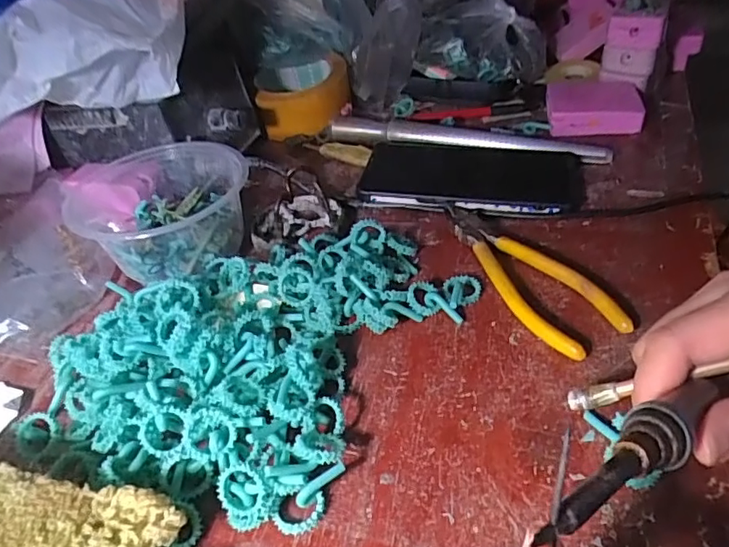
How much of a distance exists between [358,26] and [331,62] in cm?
5.2

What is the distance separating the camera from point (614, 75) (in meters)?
0.52

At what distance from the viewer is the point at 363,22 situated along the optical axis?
500 millimetres

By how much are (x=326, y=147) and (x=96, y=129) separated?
0.599 ft

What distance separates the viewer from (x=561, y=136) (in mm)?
484

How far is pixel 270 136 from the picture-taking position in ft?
1.79

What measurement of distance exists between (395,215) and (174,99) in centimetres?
18.8

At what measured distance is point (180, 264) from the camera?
1.214ft

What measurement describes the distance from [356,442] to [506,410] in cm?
7.7

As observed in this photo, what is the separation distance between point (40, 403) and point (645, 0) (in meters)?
0.59

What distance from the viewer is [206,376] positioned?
294 millimetres

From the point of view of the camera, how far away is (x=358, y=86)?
53.6cm

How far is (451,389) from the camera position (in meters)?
0.29

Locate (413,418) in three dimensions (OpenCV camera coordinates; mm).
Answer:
(25, 74, 277)

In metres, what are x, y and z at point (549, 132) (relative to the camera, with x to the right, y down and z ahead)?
(0.169, -0.129, 0.487)

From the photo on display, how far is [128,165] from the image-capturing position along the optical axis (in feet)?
1.39

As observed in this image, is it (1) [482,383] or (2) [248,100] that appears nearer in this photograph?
(1) [482,383]

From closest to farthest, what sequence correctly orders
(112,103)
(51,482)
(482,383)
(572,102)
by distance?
(51,482)
(482,383)
(112,103)
(572,102)

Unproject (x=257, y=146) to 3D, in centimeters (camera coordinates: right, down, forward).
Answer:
(-9.7, -11.6, 50.9)

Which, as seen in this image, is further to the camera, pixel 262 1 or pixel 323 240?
pixel 262 1

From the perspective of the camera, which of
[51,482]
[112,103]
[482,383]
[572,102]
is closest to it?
[51,482]

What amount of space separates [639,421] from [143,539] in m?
0.19

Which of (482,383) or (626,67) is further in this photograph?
(626,67)
